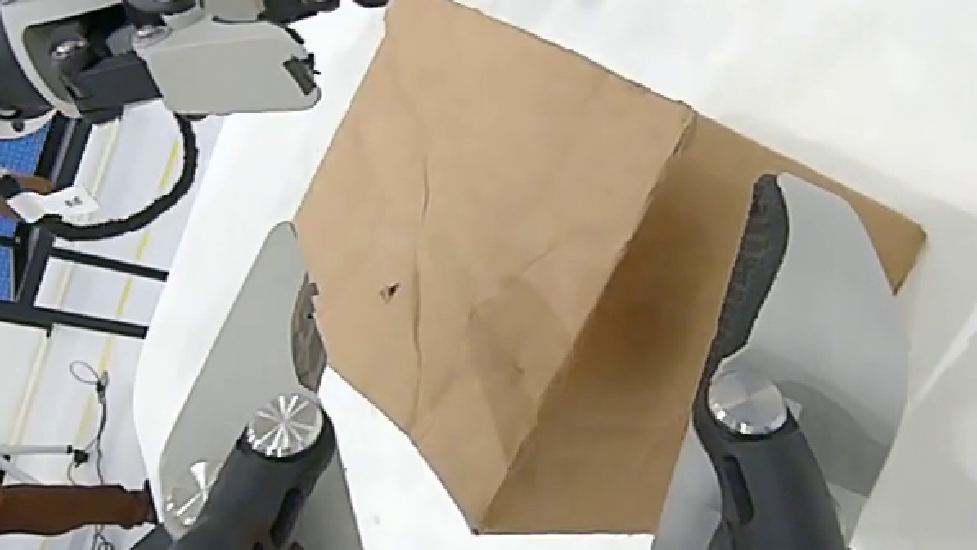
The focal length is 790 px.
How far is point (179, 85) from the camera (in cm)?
19.7
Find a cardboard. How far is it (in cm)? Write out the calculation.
Position in the image: (521, 231)
Edge pixels: (471, 524), (668, 99)
Size in pixels = √((668 - 471)² + (524 - 99)²) = 468 px
Actual size ≈ 7.9 cm
Depth = focal length · actual size / size in pixels = 790 · 7.9 / 468 = 13.3 cm
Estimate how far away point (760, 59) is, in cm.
21.2
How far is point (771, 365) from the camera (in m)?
0.092
